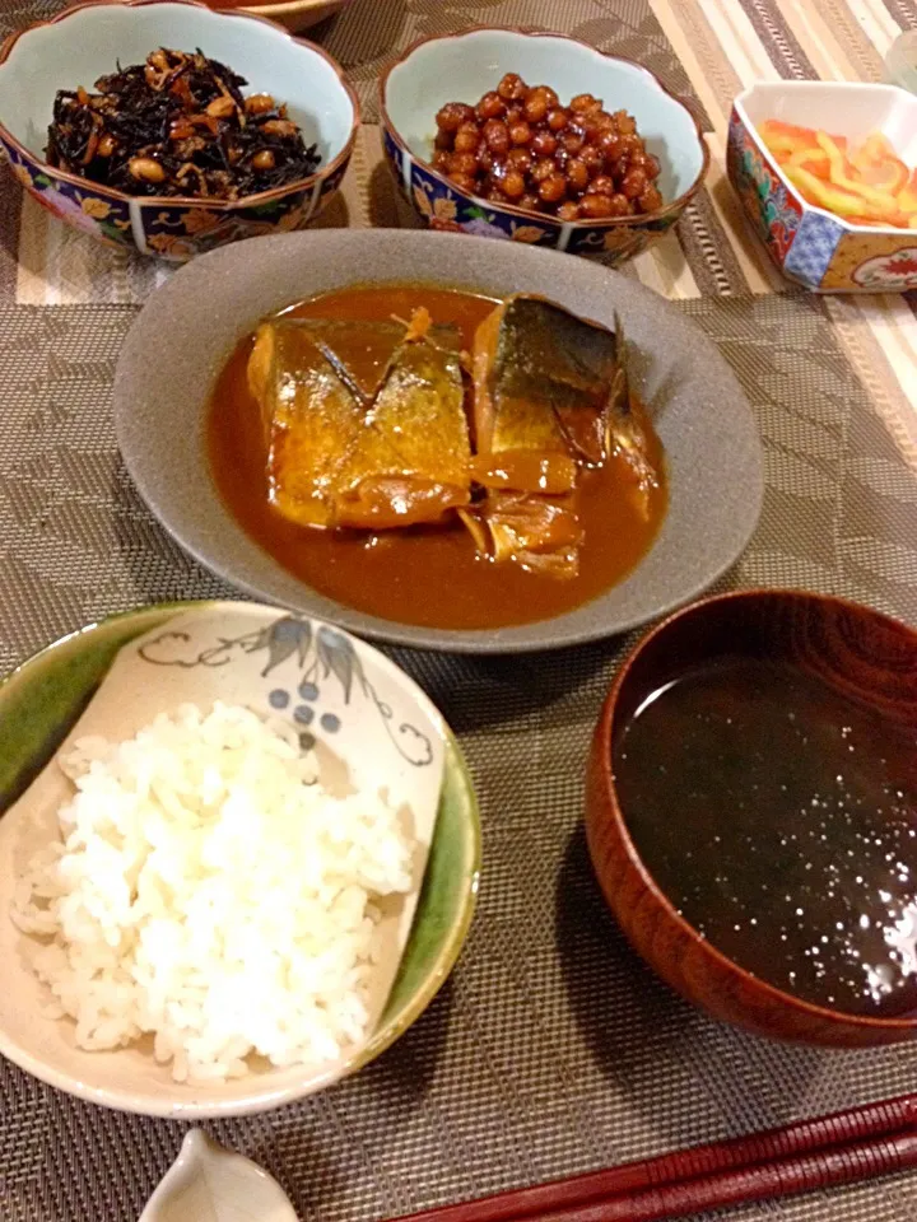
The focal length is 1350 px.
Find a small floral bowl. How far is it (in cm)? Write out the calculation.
Position in the image: (563, 75)
Opposite edges: (382, 98), (703, 172)
Apparent size = √((703 − 382)² + (172 − 98)²) = 329 px
Actual size ≈ 13.4 cm
Depth = focal length × actual size / apparent size = 1350 × 13.4 / 329 = 55.0 cm
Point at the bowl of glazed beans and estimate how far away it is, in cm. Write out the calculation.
Position in the image: (539, 143)
Opposite edges: (381, 102), (702, 178)
Apparent size = √((702 − 381)² + (178 − 102)²) = 330 px
Actual size ≈ 12.8 cm
Depth = focal length × actual size / apparent size = 1350 × 12.8 / 330 = 52.4 cm
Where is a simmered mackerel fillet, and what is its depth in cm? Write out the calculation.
Position in the image: (544, 428)
Opposite edges: (531, 568), (557, 306)
Apparent size = √((557 − 531)² + (568 − 306)²) = 263 px
Actual size ≈ 8.8 cm
Depth = focal length × actual size / apparent size = 1350 × 8.8 / 263 = 45.2 cm
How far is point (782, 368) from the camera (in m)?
0.524
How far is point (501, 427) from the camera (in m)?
0.442
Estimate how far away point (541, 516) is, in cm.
43.4
